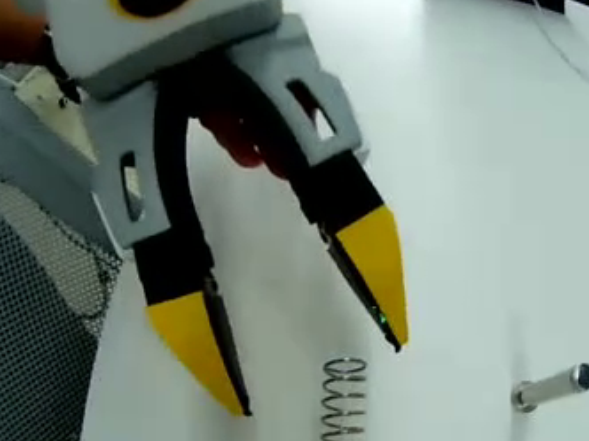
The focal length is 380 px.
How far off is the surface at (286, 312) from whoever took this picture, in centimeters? It's about 19.5 centimeters away.
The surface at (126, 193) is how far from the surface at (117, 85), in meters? The distance is about 0.041 meters.
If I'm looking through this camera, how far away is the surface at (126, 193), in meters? About 0.125 meters.
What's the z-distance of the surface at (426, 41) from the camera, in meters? 0.343 meters from the camera.
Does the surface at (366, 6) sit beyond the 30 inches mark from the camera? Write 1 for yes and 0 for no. 0
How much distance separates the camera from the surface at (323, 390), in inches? Depth: 6.6 inches.
